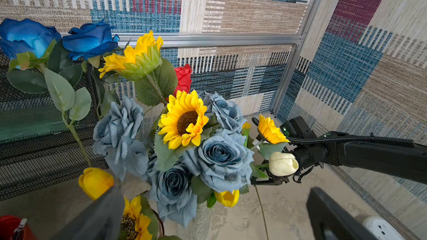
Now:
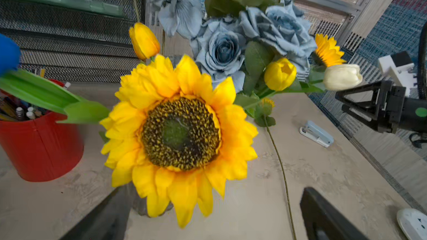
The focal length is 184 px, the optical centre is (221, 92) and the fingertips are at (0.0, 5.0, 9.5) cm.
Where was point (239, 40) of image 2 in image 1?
[184, 173]
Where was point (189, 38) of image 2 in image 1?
[139, 176]
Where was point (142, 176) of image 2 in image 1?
out of view
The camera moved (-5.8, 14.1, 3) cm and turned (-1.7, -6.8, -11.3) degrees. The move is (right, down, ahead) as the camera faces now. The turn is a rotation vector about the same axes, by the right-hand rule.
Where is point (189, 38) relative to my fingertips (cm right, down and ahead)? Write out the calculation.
Same point in image 1: (139, 176)
Lens distortion: small, but non-square pixels can throw off triangulation
Depth by eye ≈ 23.2 cm
Right of the camera ≈ -3.9 cm
Down from the camera ≈ -6.4 cm
From the fingertips = (right, down, depth) − fingertips = (-3.9, -6.4, 23.2) − (0.0, 5.0, 9.5) = (-3.9, -11.4, 13.7) cm
Between the fingers? no
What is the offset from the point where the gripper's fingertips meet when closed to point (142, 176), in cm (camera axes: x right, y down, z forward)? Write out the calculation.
Same point in image 1: out of view, so can't triangulate
Depth by eye ≈ 11.7 cm
Right of the camera ≈ -5.0 cm
Down from the camera ≈ 5.0 cm
From the fingertips = (right, down, depth) − fingertips = (-5.0, 5.0, 11.7) − (0.0, 5.0, 9.5) = (-5.0, 0.0, 2.2) cm
Between the fingers? no
